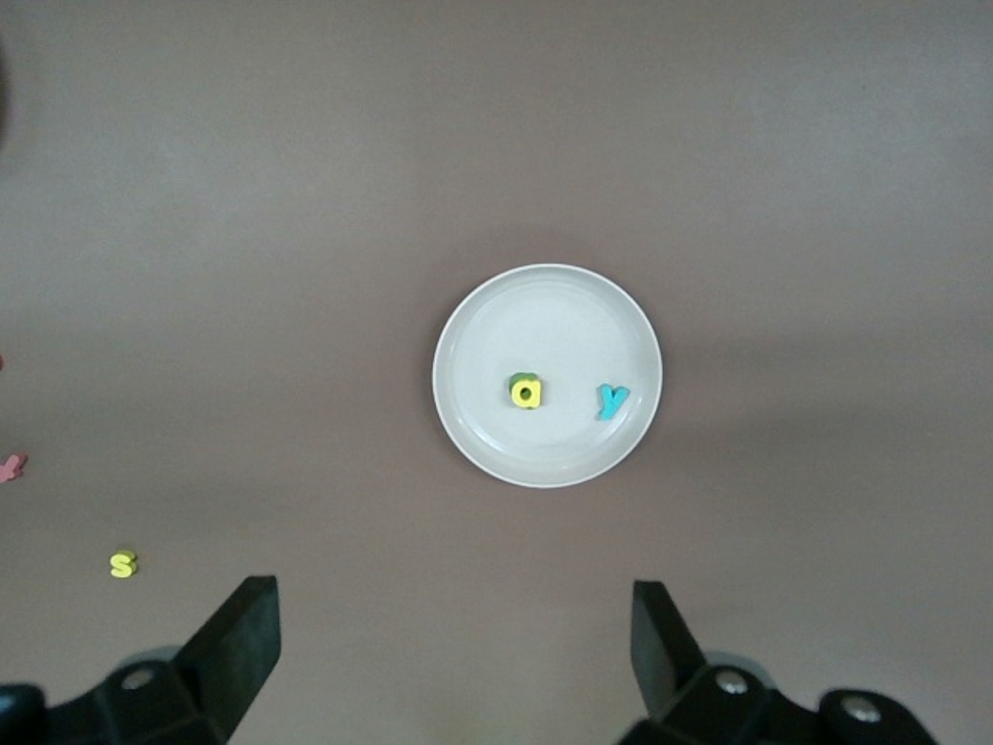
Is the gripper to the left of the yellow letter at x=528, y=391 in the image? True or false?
True
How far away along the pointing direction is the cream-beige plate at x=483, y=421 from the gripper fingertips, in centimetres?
Looks like 38.0 cm.
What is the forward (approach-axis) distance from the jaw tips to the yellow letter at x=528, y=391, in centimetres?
37.1 cm.
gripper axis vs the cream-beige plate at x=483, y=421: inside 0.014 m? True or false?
False
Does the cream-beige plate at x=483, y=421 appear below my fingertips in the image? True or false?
False.
